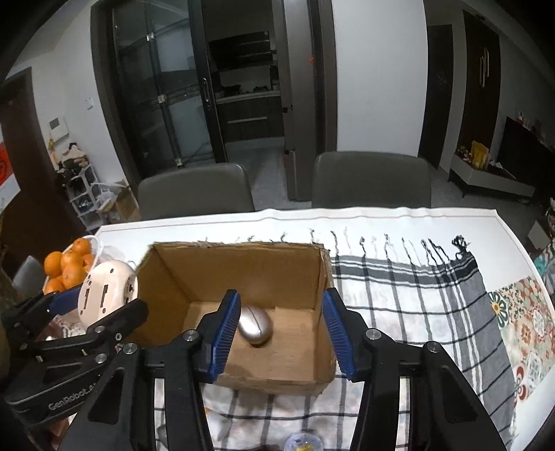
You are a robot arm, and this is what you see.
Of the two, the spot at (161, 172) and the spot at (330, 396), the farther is the spot at (161, 172).
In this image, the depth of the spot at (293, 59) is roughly 99.1 cm.
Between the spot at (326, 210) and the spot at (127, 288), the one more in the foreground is the spot at (127, 288).
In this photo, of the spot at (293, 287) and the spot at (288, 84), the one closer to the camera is the spot at (293, 287).
